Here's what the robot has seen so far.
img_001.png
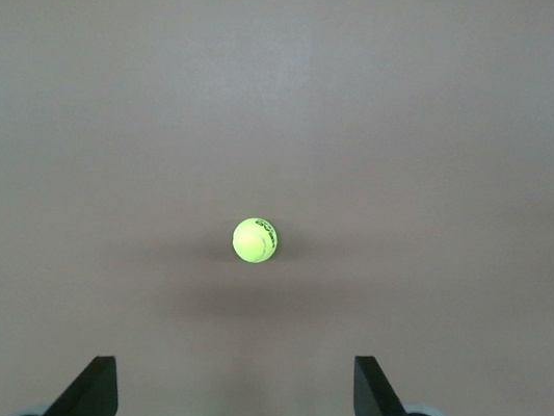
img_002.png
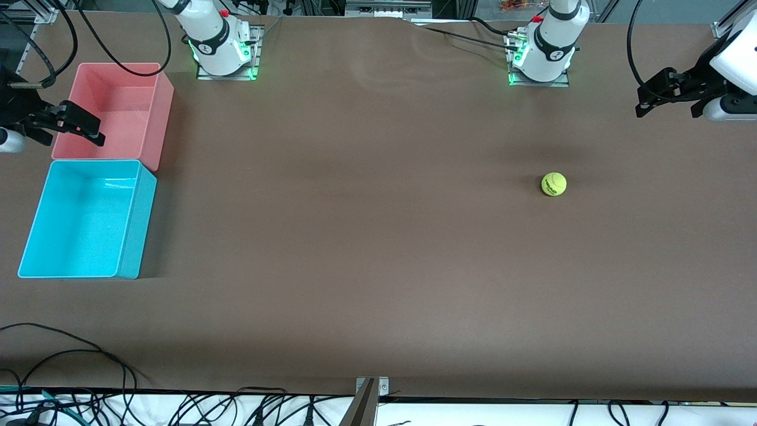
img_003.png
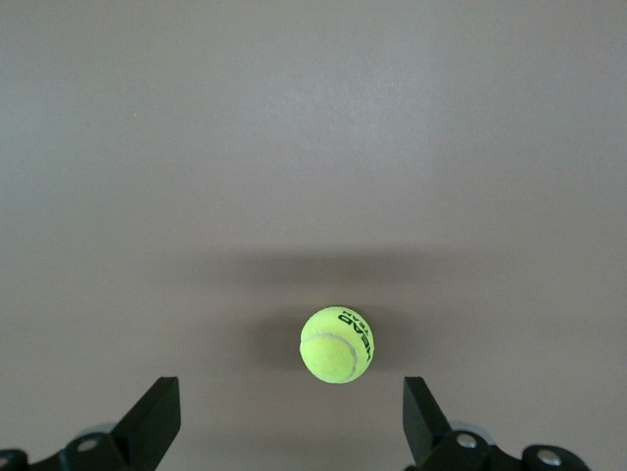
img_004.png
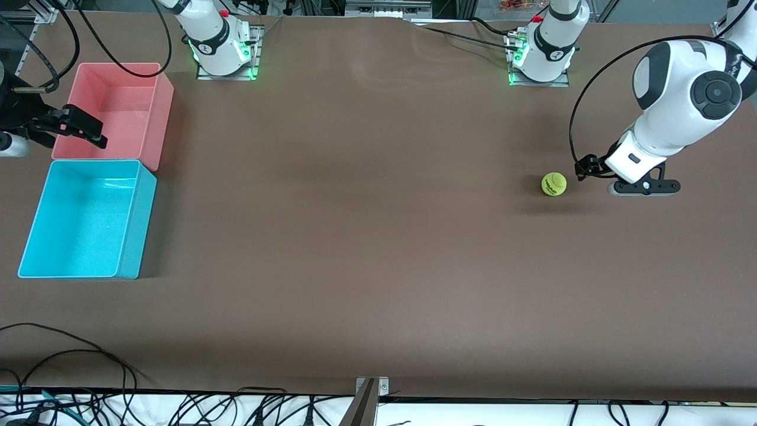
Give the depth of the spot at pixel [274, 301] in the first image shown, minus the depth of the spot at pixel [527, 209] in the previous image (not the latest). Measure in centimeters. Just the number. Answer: 31.1
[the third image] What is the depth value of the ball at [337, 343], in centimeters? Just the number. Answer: 31.8
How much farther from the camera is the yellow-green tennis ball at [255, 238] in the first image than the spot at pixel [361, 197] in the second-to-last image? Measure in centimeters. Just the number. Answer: 23.1
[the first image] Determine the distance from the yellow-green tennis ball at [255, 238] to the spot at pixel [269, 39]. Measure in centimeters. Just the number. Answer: 29.0
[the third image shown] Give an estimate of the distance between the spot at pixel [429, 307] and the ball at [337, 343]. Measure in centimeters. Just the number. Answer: 10.4
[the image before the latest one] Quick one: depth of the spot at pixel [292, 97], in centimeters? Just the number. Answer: 33.8
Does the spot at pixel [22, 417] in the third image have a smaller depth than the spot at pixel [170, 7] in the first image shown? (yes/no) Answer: yes
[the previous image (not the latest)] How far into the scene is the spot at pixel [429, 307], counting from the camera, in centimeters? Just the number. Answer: 36.3
